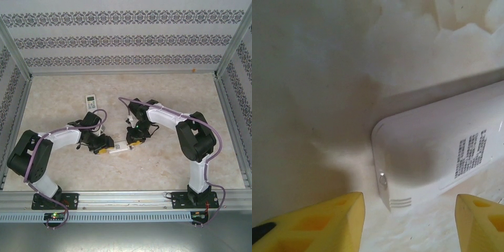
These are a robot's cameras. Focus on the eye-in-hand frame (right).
The side-to-side move that centers the gripper on the white plastic remote at (438, 152) is 1.3 cm right.
The fingertips would draw even with the white plastic remote at (438, 152) after a forward move of 0.9 cm.
The up/down offset of the white plastic remote at (438, 152) from the tool axis, in the tool frame, is 2.1 cm up.
